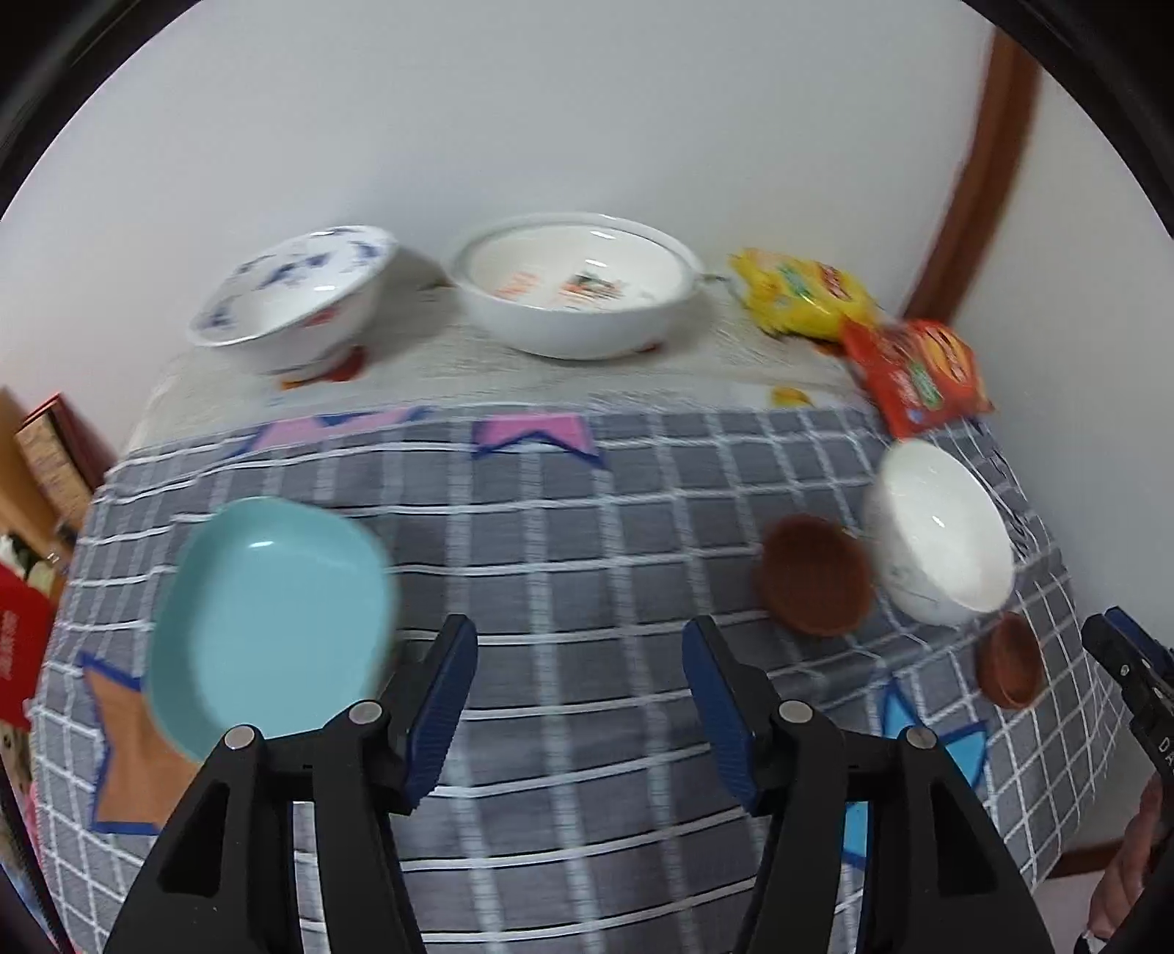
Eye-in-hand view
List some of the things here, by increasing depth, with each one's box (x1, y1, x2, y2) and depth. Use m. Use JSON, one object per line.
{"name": "turquoise bowl", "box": [144, 497, 398, 762], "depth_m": 0.193}
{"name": "small brown bowl", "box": [756, 514, 872, 637], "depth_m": 0.225}
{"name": "white bowl", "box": [864, 440, 1014, 625], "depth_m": 0.236}
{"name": "red snack bag", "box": [842, 319, 993, 439], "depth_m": 0.295}
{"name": "white bowl", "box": [188, 226, 398, 380], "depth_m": 0.330}
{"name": "yellow snack bag", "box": [729, 248, 876, 341], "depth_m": 0.345}
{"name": "white bowl", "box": [449, 213, 701, 360], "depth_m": 0.376}

